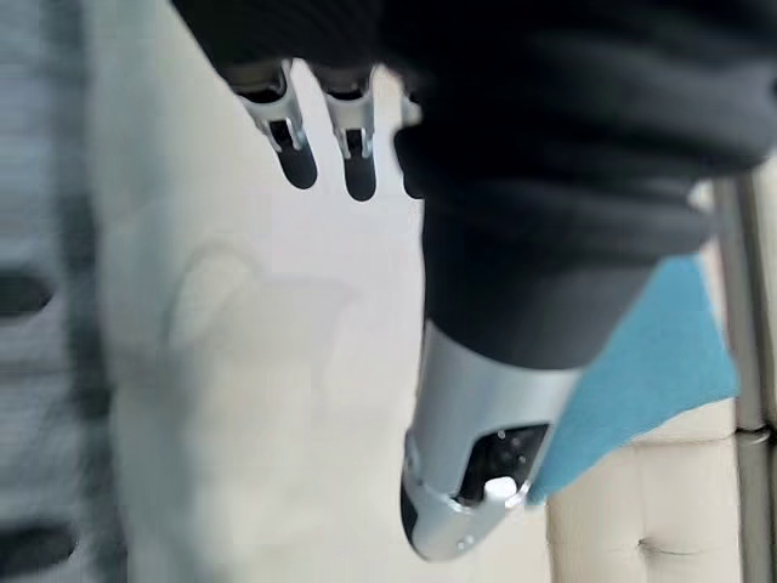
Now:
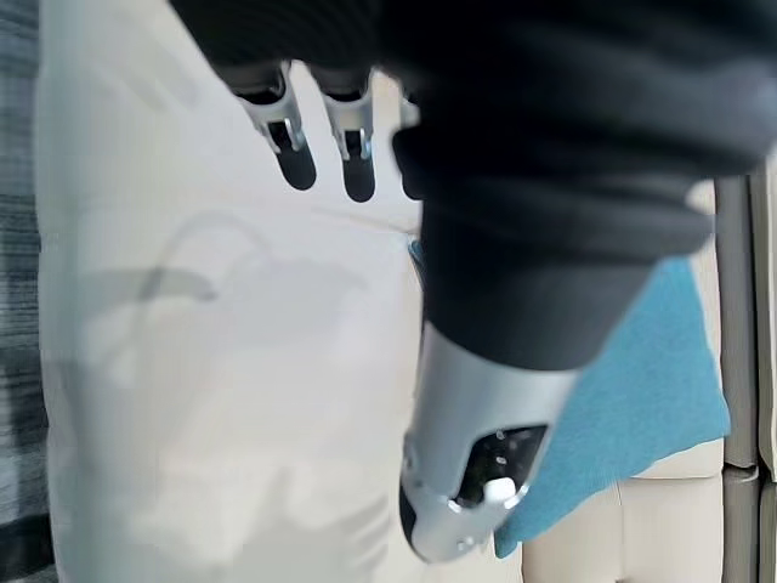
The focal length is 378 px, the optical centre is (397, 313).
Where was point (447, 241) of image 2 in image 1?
on the gripper
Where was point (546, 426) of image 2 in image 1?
on the gripper
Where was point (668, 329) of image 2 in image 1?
[672, 288]
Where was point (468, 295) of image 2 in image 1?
on the gripper
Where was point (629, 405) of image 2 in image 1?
[639, 359]
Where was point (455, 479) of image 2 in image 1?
on the gripper
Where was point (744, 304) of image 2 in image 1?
[747, 269]
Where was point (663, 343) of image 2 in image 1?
[668, 301]
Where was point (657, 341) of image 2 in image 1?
[662, 300]
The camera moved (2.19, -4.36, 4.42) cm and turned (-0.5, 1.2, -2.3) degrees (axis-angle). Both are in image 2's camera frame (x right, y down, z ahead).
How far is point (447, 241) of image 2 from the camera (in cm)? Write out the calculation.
Match in image 1: it moves with the camera, so can't triangulate
Depth ≈ 6.5 cm
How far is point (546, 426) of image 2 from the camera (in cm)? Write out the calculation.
Match in image 1: it moves with the camera, so can't triangulate
Depth ≈ 8.0 cm
